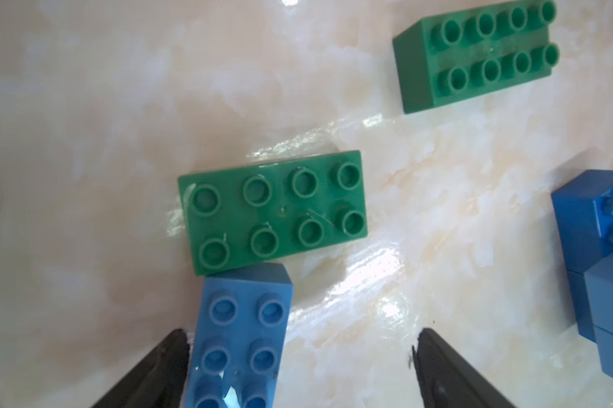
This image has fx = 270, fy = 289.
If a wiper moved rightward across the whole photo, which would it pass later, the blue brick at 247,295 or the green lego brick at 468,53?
the green lego brick
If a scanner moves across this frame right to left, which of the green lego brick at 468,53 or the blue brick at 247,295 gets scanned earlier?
the green lego brick
